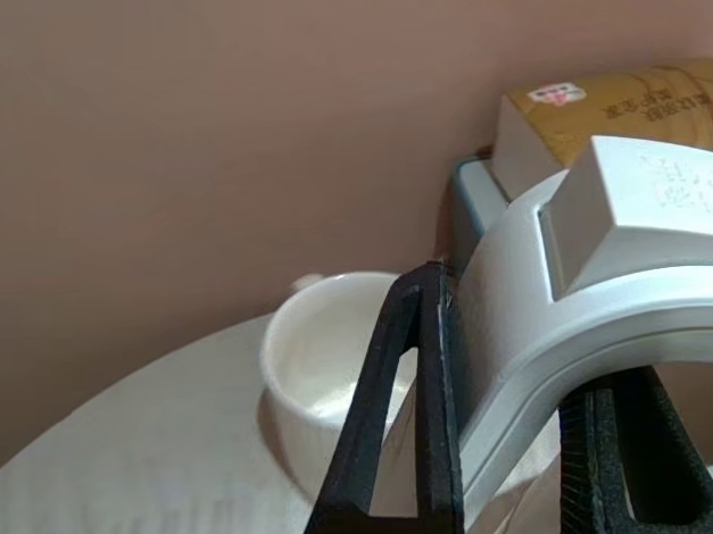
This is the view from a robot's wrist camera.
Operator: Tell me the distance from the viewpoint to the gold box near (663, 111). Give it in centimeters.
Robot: 41.5 cm or so.
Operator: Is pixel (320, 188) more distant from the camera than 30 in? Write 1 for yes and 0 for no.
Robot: 0
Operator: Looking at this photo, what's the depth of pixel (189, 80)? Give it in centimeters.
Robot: Depth: 40.7 cm.
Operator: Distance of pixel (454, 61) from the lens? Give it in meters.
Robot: Maybe 0.428 m.
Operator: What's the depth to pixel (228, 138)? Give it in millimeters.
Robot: Somewhere near 435 mm.
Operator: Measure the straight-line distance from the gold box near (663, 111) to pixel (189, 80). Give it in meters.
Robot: That's roughly 0.259 m.
